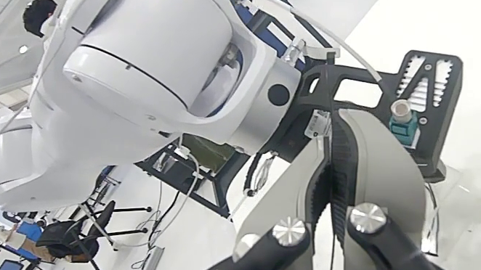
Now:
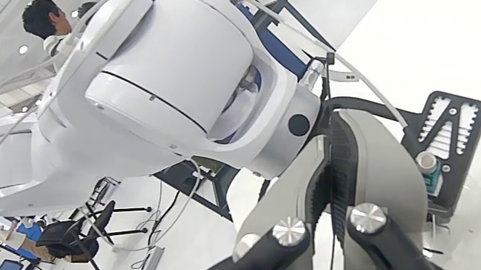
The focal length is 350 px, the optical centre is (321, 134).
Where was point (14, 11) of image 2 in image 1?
[14, 11]
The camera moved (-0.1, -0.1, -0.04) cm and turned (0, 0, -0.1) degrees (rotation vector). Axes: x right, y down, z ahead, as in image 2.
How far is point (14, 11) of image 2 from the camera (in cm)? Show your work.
In image 1: (14, 11)
Lens distortion: too large to triangulate
Estimated depth ≈ 519.7 cm
